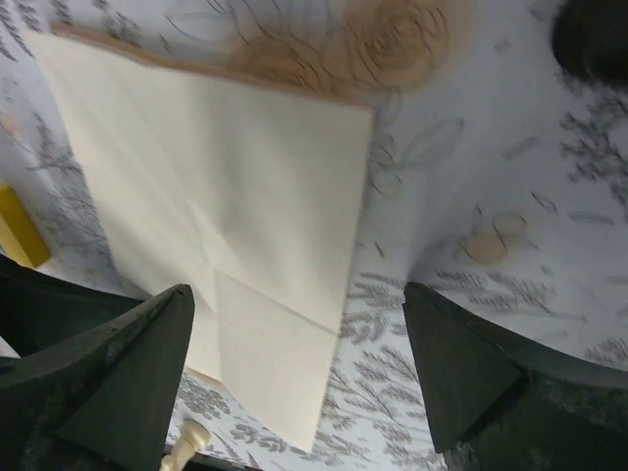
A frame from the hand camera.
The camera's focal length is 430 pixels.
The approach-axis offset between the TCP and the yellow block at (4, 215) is 8.0 cm.
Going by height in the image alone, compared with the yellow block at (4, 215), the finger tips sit lower.
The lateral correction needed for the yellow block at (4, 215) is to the left.
